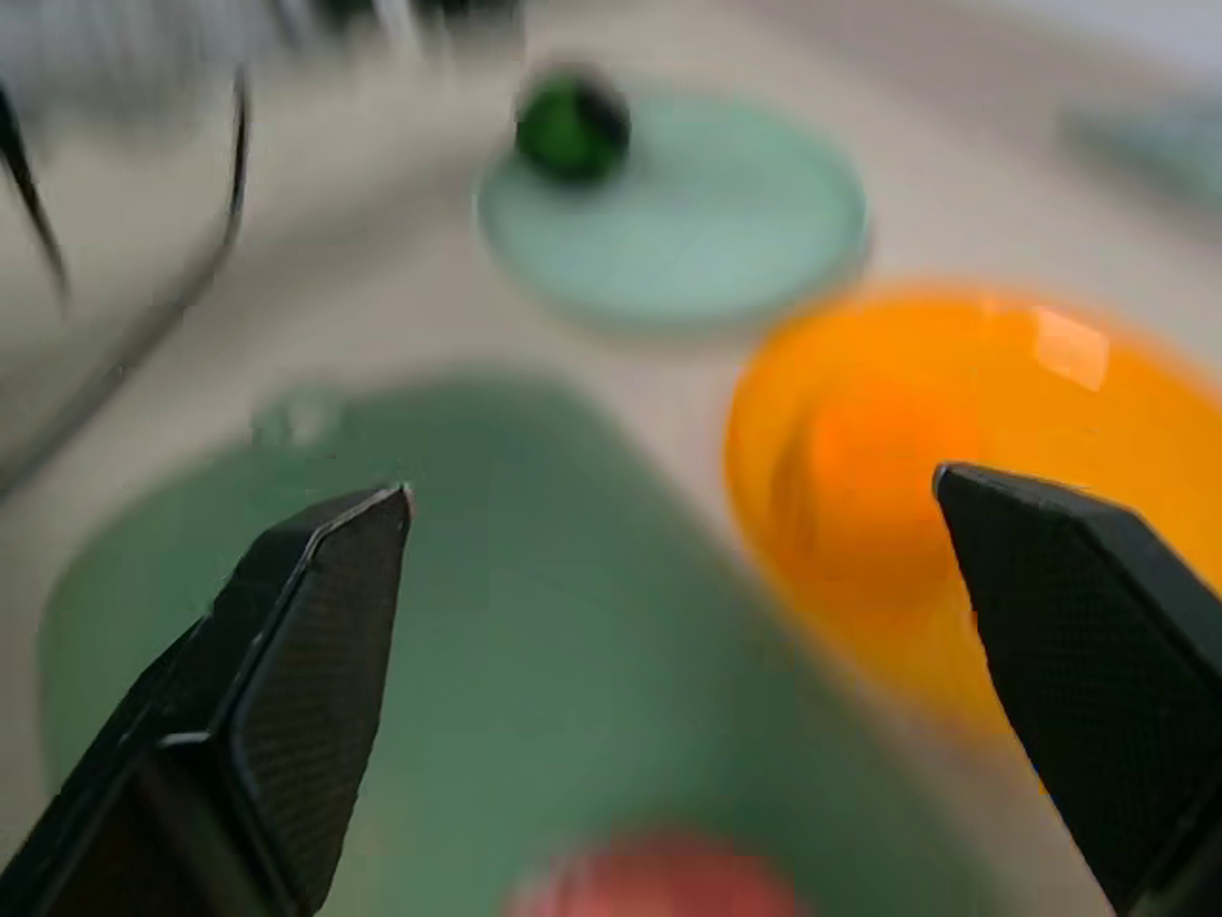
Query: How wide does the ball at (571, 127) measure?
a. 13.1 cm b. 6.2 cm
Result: b. 6.2 cm
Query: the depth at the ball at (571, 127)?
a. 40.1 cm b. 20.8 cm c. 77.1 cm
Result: a. 40.1 cm
